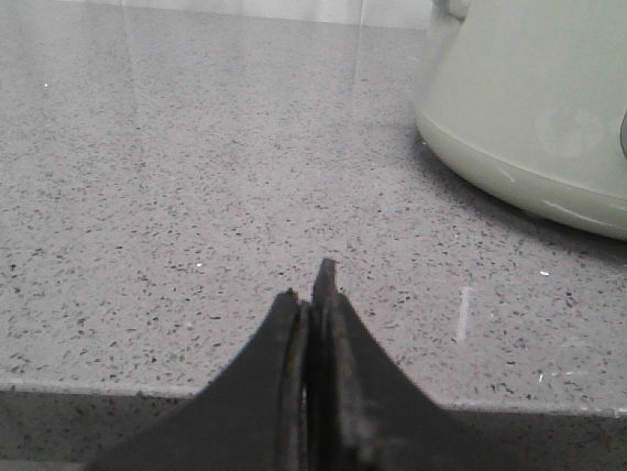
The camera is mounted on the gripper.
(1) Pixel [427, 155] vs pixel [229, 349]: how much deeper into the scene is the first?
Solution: roughly 164 mm
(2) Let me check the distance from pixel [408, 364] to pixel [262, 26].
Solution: roughly 583 mm
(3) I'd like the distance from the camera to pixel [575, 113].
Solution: roughly 238 mm
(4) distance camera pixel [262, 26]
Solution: roughly 680 mm
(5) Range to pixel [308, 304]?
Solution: roughly 126 mm
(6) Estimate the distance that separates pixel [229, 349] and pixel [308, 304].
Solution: roughly 83 mm
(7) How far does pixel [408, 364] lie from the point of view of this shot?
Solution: roughly 199 mm
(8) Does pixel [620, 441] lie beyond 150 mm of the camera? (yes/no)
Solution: yes
